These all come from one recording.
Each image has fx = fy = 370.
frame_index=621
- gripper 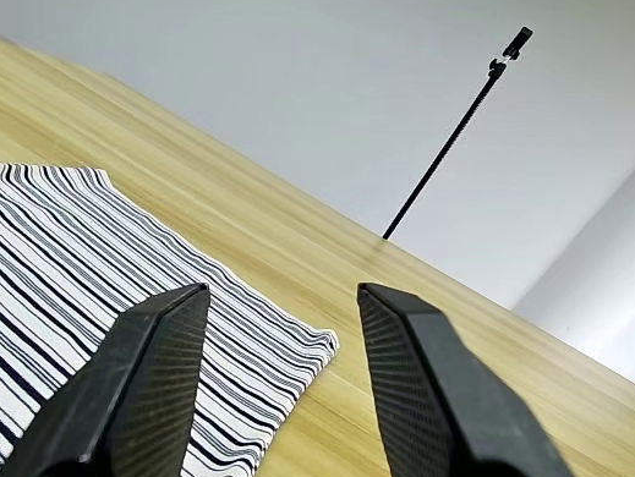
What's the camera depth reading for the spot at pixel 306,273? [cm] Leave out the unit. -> 42.1
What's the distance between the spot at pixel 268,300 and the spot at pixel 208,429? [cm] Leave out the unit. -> 15.2
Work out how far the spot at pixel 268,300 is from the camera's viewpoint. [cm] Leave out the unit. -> 31.8
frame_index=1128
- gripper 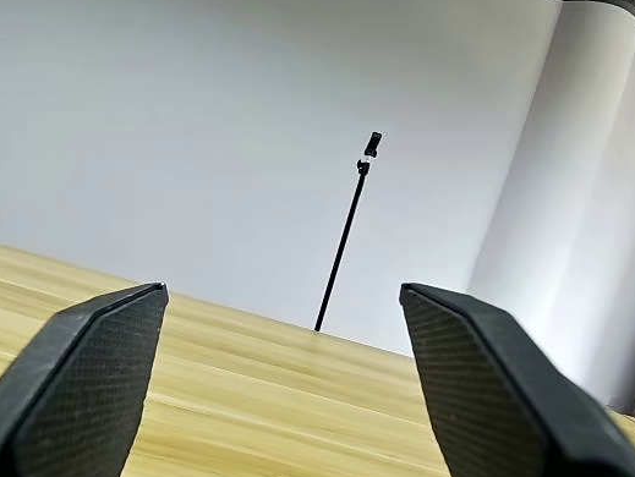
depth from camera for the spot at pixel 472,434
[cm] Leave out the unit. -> 6.8
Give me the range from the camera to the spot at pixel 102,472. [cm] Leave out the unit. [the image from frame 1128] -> 6.5
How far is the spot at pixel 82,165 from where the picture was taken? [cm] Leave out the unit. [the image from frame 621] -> 37.0
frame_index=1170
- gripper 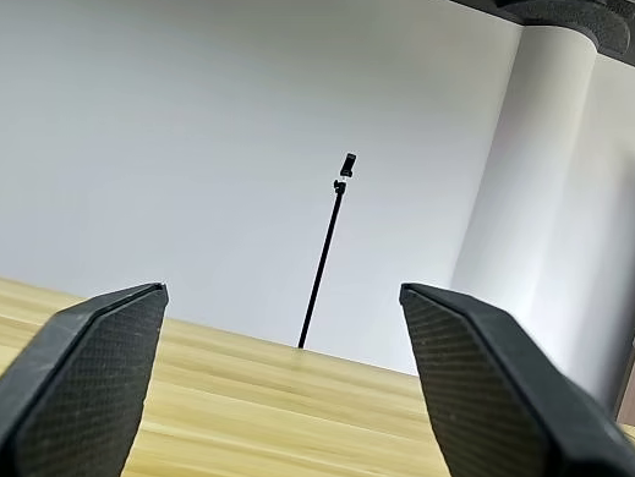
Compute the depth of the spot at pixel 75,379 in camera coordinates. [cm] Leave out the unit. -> 5.7
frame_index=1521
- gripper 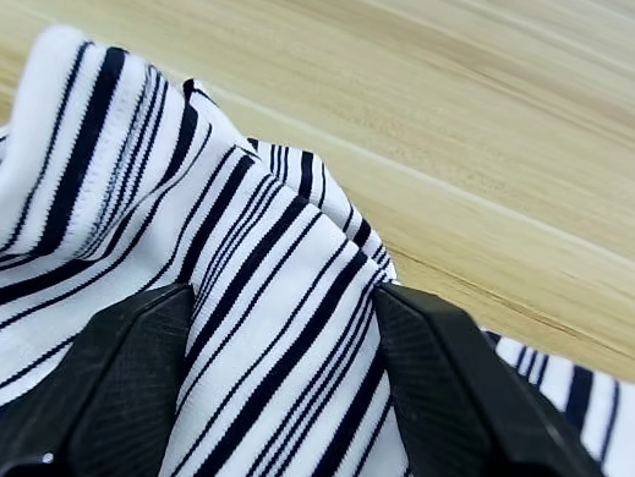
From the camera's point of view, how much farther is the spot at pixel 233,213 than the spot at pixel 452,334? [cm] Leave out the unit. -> 3.8
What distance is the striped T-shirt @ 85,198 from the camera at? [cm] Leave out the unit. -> 8.8
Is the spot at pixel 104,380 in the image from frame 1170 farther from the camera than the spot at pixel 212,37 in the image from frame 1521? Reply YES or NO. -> NO
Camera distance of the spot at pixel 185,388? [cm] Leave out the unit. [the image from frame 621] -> 7.8
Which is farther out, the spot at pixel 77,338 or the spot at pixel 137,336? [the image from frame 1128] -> spot at pixel 137,336
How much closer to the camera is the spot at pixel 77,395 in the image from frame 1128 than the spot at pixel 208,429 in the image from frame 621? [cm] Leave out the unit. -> 11.4
